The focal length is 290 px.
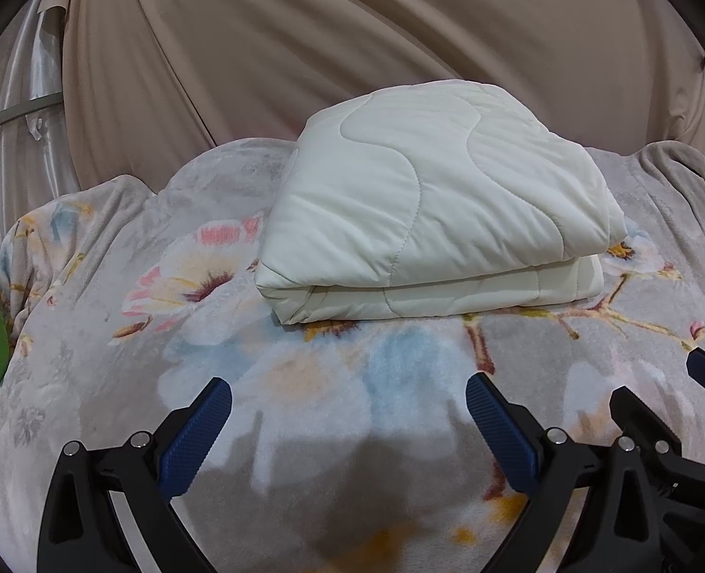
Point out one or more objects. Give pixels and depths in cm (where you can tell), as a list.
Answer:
- beige draped cloth (348, 44)
- floral fleece blanket (90, 363)
- cream quilted comforter (437, 199): 15.3 cm

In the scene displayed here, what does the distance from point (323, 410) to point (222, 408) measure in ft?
0.217

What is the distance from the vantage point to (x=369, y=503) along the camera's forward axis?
104mm

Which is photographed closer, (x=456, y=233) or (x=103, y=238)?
(x=456, y=233)

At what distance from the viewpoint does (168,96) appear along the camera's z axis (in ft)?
1.313

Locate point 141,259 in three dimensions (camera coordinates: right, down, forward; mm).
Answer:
(-301, -41, 333)

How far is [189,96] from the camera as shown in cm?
41.1

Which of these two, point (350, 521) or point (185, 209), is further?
point (185, 209)

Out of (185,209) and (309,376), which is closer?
(309,376)

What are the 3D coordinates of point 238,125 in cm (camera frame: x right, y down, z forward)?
(-21.9, -31.5, 46.8)

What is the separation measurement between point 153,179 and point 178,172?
148mm

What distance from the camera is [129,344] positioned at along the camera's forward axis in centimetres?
20.7

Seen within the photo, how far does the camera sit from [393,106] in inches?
7.96

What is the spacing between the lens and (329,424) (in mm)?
142

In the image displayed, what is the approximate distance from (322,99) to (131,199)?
0.455 meters

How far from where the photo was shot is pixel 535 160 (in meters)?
0.147

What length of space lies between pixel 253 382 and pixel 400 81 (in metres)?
0.479

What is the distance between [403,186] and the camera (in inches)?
6.35
